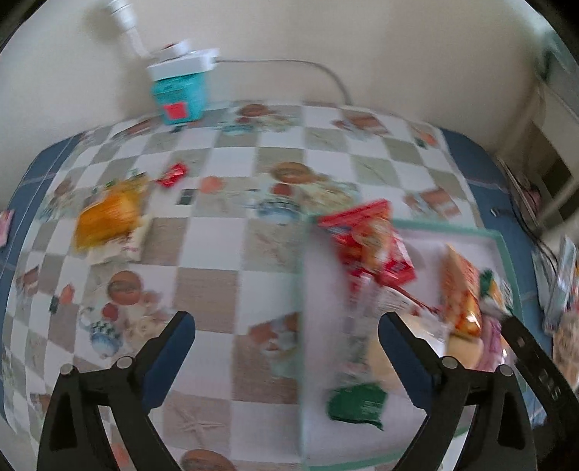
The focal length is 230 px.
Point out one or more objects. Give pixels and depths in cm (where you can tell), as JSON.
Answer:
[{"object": "cream wall", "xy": [324, 34]}, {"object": "snack packets", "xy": [373, 246], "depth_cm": 19.3}]

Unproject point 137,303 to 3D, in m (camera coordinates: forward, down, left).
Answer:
(0.195, 0.069, 0.158)

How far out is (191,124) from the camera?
35.1cm

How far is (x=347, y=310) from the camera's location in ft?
0.672

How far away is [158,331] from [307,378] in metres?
0.146

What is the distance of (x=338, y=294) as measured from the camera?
0.698ft

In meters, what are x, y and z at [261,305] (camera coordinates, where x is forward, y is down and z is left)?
(0.206, 0.065, 0.026)

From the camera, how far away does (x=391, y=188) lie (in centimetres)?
28.9

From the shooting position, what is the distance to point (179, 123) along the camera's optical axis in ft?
1.164

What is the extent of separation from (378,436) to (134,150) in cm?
51.7

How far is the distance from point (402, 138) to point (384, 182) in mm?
141

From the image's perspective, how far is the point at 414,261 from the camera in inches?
9.21

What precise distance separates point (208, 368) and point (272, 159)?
0.263 meters

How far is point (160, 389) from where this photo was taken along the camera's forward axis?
0.062 m

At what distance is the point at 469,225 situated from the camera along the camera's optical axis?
10.68 inches

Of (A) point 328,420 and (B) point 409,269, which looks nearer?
(A) point 328,420

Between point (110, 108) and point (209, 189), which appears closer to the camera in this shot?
point (209, 189)

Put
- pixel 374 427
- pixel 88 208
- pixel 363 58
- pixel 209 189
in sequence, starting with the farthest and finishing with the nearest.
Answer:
pixel 363 58 > pixel 209 189 > pixel 88 208 > pixel 374 427
